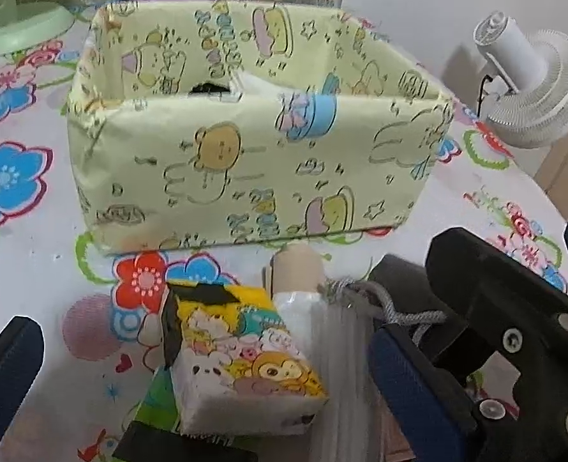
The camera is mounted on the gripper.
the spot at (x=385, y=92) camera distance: 24.4 cm
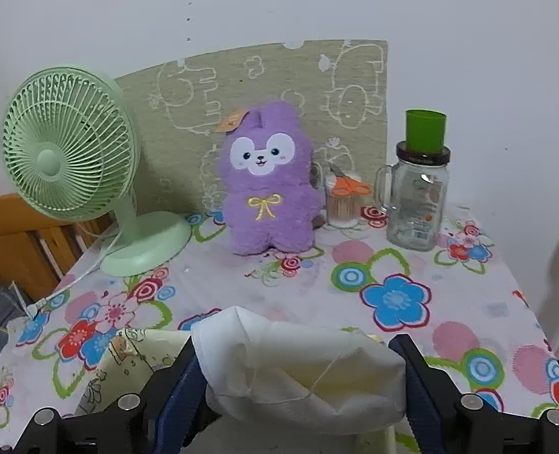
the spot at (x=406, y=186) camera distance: 37.4 cm
